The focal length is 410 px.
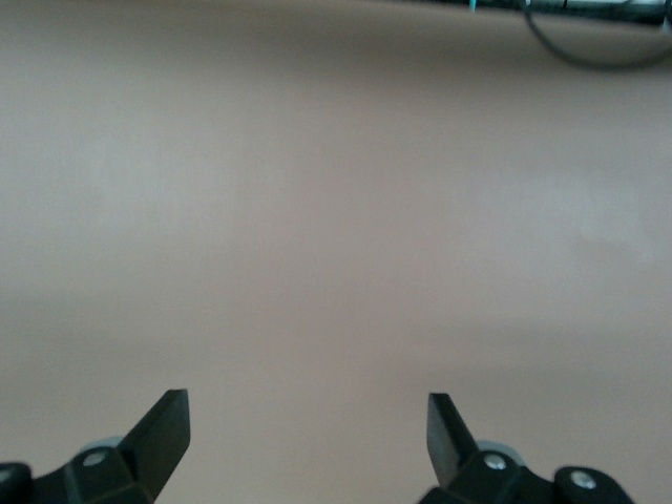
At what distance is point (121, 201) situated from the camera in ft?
1.784

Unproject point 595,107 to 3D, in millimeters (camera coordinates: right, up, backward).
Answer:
(348, 197, -544)

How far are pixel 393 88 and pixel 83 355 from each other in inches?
21.84

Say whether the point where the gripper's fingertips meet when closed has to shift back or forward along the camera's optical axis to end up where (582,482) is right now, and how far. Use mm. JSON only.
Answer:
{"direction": "back", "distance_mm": 70}

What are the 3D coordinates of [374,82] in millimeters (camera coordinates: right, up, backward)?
(48, 228, -540)

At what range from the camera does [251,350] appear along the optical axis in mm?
554

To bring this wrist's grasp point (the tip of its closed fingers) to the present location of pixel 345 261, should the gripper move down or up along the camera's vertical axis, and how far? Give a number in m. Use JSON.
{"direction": "up", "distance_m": 0.048}

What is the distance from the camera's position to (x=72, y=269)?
21.52 inches

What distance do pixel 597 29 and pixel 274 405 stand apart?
669 mm

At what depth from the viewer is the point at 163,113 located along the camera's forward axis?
1.770 ft

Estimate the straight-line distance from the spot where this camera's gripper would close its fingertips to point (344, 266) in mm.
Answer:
390

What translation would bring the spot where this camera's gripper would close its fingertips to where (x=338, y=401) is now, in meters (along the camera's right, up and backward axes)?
(0.011, -0.143, -0.393)

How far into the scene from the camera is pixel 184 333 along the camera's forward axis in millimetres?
552

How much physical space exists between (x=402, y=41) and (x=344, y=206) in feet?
0.761

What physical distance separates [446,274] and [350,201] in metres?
0.164

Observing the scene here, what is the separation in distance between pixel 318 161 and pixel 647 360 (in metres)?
0.529

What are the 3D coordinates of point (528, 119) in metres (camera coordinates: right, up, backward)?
(0.256, 0.181, -0.544)

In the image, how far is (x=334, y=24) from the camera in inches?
21.05

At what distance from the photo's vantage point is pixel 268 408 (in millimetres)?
556

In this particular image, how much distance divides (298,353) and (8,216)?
17.02 inches

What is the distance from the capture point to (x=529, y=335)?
1.819 ft

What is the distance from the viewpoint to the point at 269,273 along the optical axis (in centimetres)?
55.0
